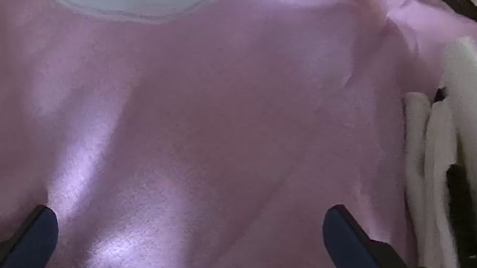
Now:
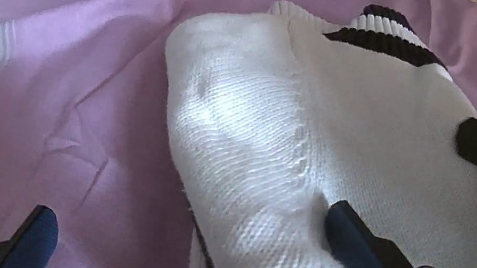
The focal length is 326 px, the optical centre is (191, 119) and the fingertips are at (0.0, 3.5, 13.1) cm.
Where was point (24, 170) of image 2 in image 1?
[296, 127]
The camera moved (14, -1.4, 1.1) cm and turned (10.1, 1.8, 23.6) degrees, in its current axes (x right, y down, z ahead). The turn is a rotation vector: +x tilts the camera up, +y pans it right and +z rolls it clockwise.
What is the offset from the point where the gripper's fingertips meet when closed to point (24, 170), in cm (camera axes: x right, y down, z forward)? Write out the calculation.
In image 1: (296, 127)
Lens distortion: too large to triangulate
Depth ≈ 15.2 cm
Right of the camera ≈ -8.7 cm
Down from the camera ≈ 2.6 cm
Offset = (right, down, depth) - fingertips = (-8.7, 2.6, 15.2) - (0.0, 3.5, 13.1) = (-8.7, -0.9, 2.1) cm
Between the fingers? no
